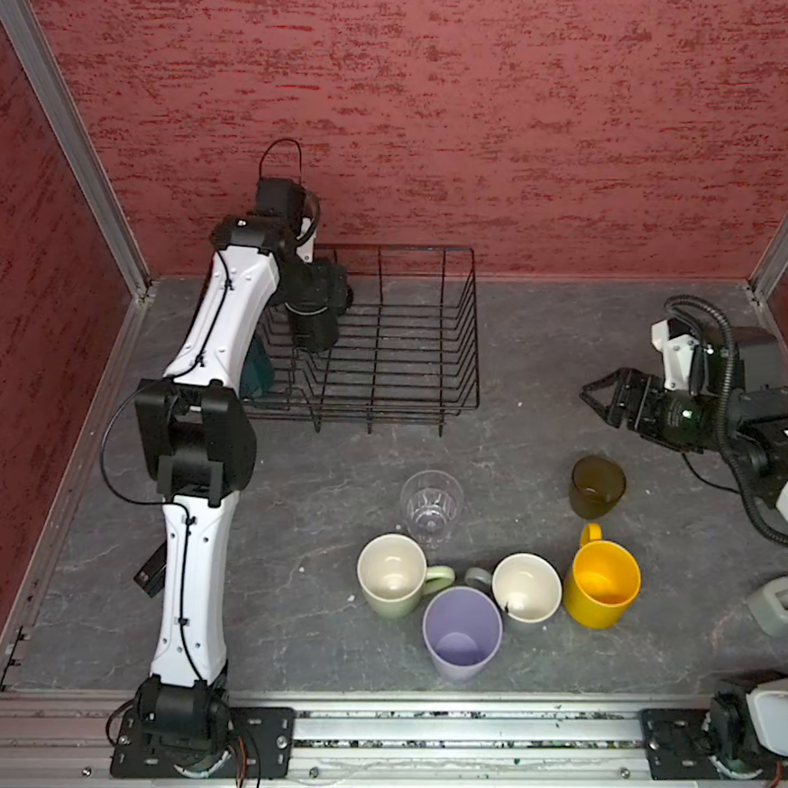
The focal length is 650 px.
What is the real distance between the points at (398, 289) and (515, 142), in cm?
34.9
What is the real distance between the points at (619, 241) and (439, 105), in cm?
43.5
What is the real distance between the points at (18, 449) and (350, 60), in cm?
71.8
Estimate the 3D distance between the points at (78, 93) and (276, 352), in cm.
49.0
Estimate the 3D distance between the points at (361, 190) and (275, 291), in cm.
42.6
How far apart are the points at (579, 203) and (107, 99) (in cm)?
77.5
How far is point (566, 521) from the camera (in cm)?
93.7
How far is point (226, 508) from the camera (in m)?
0.653
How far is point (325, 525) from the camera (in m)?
0.930
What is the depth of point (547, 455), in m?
1.011
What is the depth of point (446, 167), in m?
1.068
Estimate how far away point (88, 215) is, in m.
1.110
